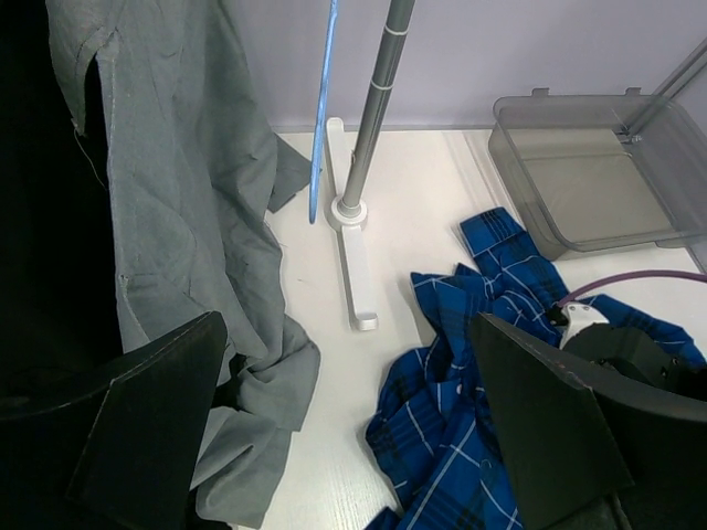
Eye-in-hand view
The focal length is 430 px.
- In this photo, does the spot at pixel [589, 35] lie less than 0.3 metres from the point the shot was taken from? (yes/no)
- no
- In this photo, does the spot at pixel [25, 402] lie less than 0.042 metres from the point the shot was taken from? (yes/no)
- no
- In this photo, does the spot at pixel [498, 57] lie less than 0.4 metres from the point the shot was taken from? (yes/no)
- no
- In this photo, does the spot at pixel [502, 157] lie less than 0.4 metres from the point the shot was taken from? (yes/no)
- no
